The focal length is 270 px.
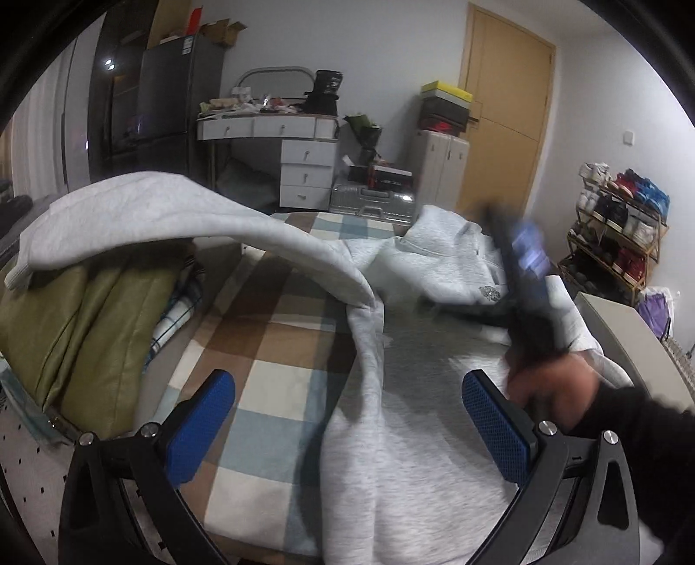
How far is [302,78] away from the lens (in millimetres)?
1398

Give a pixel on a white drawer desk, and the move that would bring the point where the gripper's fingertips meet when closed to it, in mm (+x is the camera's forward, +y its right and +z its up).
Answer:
[300,170], offset (1339, -276, 783)

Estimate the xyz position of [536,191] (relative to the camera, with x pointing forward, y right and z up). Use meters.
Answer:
(1.775, 1.668, 0.904)

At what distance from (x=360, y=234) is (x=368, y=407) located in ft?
1.45

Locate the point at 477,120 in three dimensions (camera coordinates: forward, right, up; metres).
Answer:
(1.527, 0.993, 1.318)

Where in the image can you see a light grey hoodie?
(417,391)

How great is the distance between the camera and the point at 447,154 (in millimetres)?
1328

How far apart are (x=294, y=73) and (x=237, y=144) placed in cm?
67.7

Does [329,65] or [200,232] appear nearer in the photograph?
[200,232]

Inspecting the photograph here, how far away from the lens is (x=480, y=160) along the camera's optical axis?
1.71 metres

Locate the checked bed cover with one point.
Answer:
(278,348)

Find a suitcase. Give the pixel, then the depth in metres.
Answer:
[374,204], 1.375 metres

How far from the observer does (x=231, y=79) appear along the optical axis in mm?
1389

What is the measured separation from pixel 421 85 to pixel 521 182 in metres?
1.15

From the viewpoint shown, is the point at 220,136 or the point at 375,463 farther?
the point at 220,136

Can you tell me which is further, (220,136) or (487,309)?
(220,136)

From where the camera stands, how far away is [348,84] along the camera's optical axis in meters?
1.45

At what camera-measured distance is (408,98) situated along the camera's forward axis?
149.8 centimetres

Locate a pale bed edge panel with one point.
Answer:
(630, 339)

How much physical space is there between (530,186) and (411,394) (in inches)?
94.38

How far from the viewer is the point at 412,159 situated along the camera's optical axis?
5.260ft

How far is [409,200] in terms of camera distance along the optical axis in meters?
1.36

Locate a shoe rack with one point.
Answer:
(617, 235)
